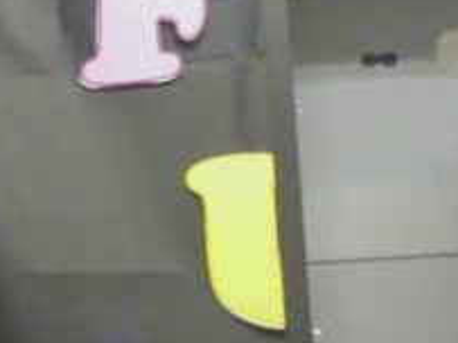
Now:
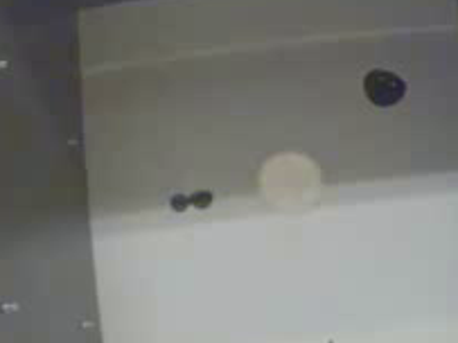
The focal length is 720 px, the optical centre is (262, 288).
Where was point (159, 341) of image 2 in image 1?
[351, 176]
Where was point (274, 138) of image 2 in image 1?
[448, 18]
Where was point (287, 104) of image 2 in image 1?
out of view
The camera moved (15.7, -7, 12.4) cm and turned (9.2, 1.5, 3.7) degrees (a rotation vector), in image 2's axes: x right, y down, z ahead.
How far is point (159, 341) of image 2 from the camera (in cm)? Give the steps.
Match in image 1: (351, 176)
Lens distortion: too large to triangulate
Depth by eye ~ 61.7 cm
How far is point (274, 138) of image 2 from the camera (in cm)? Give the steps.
Match in image 1: (448, 18)
Lens distortion: too large to triangulate
Depth by eye ~ 63.8 cm
